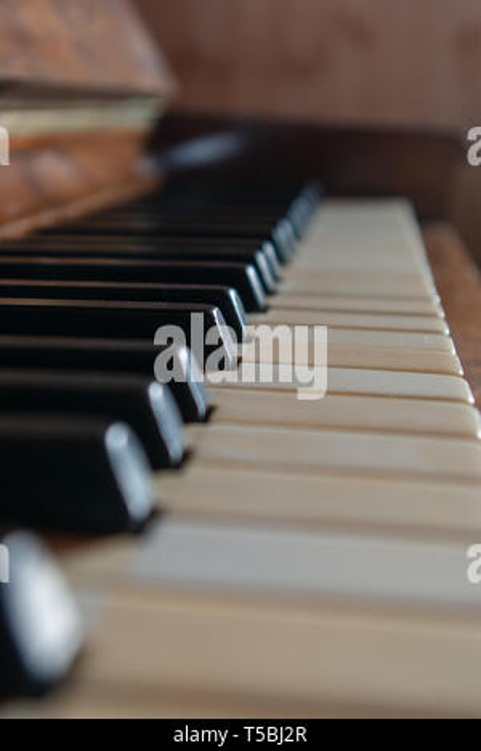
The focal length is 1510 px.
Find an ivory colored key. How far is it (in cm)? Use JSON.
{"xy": [363, 382], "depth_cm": 32.4}
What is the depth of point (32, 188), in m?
0.475
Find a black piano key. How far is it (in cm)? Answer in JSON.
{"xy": [188, 230], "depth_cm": 45.8}
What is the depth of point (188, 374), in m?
0.298
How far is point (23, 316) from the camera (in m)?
0.328
